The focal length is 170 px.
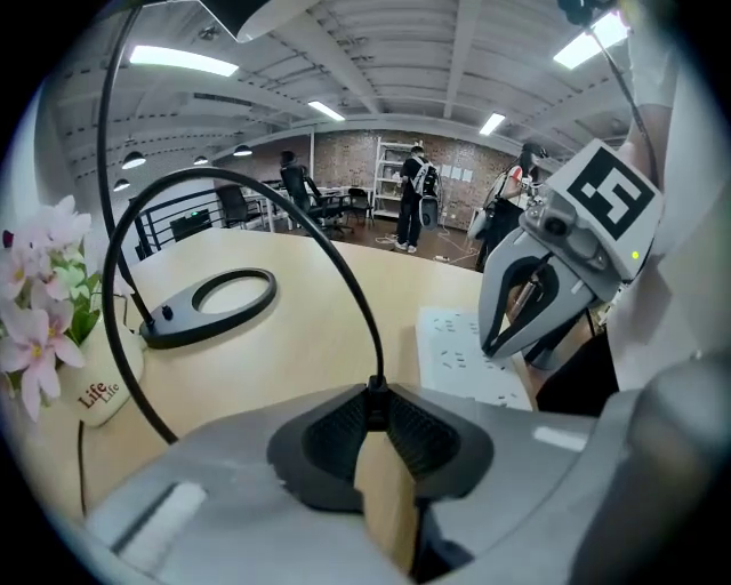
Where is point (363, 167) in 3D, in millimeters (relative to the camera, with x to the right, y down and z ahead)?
(-98, -3184, 3708)

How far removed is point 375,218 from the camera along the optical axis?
4.091 meters

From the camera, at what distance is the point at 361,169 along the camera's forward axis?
374.6 centimetres

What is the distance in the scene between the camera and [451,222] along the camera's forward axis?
395.3 cm

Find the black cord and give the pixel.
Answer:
[355, 285]

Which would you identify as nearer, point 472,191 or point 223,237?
point 223,237

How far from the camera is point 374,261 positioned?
1.166 ft

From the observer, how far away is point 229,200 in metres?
1.948

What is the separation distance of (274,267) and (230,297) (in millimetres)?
106

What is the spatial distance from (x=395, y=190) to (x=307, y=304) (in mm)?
4471

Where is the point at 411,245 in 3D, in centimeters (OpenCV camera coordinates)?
(70.8, -81.0, 266.6)

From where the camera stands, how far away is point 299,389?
0.438 feet

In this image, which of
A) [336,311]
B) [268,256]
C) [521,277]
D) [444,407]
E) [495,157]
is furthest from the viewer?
[495,157]

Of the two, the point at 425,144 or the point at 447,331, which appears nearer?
the point at 447,331

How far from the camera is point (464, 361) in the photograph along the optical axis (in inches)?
5.33

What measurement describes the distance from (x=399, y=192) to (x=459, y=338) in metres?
4.495

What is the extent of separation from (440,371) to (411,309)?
117mm

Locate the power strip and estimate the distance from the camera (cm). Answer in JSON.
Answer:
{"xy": [468, 357], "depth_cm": 13.9}

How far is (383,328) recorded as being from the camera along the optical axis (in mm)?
202
